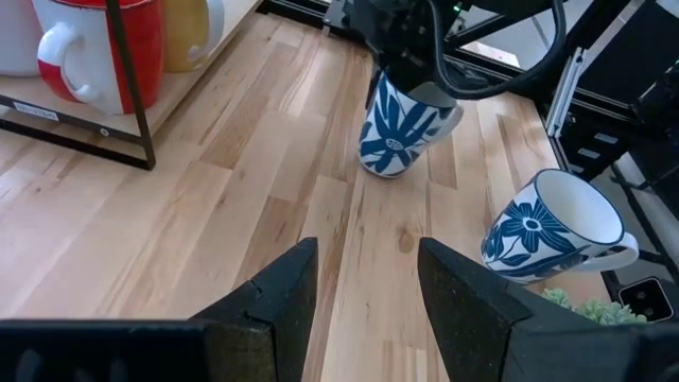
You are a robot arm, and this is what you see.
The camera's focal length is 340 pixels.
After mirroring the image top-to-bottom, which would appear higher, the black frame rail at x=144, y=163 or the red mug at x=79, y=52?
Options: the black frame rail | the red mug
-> the black frame rail
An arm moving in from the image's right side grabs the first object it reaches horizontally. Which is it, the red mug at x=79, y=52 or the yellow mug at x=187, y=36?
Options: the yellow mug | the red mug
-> the yellow mug
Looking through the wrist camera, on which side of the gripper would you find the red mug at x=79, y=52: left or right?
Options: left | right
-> left
